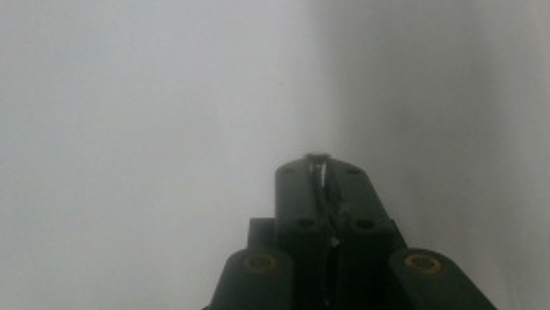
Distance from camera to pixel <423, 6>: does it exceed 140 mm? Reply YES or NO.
YES
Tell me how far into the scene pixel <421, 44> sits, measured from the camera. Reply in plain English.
Its depth is about 177 mm.
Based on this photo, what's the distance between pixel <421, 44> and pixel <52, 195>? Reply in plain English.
About 160 mm apart.
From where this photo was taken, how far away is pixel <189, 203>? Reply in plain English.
170 mm or so.
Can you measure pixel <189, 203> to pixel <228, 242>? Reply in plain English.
Looks like 22 mm.
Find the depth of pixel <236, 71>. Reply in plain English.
Depth: 173 mm.
